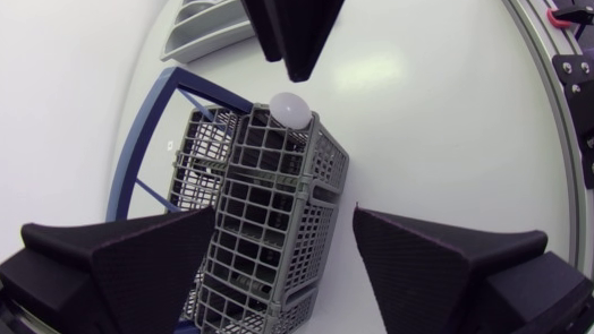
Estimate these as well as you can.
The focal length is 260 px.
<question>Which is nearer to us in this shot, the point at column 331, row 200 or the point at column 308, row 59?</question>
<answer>the point at column 308, row 59</answer>
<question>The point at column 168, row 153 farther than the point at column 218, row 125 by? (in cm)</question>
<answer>20.4 cm</answer>
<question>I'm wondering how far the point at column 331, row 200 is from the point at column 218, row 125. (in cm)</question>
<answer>14.1 cm</answer>
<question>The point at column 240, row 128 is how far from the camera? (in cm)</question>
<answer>22.0 cm</answer>
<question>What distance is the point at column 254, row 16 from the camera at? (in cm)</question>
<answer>15.6 cm</answer>
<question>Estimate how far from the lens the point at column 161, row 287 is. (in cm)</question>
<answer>5.9 cm</answer>
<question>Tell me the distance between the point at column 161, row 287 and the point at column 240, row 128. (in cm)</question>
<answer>17.5 cm</answer>
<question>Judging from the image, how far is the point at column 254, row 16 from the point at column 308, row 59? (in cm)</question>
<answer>6.7 cm</answer>
